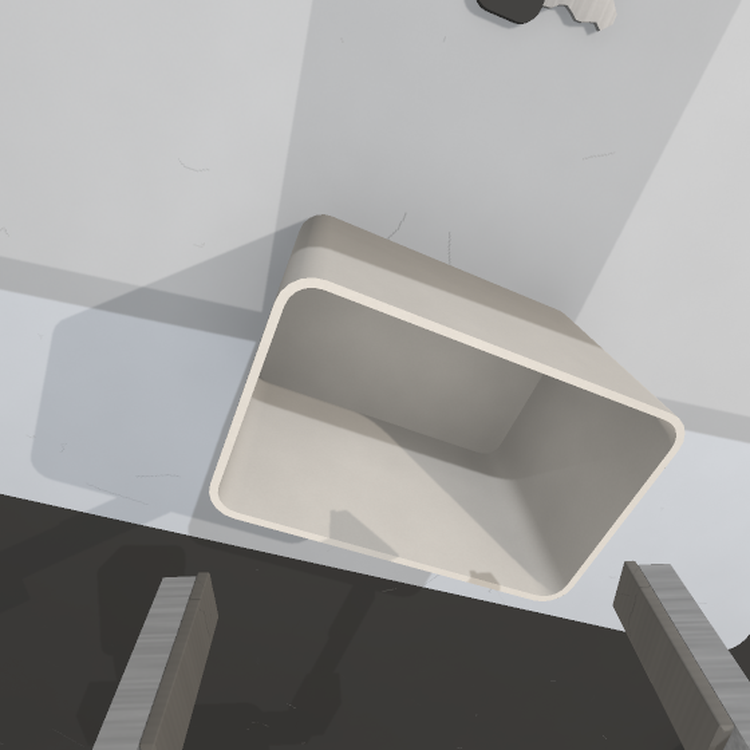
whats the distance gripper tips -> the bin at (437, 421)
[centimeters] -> Roughly 12.5 cm.
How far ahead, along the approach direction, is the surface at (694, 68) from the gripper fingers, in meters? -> Roughly 0.125 m.
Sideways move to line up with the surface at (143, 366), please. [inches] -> 3.9 in to the left.
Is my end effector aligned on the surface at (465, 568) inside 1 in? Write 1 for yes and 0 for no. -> 0
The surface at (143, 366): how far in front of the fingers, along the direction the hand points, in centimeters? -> Roughly 11.8 cm.
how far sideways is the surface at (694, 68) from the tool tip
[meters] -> 0.101 m to the right.
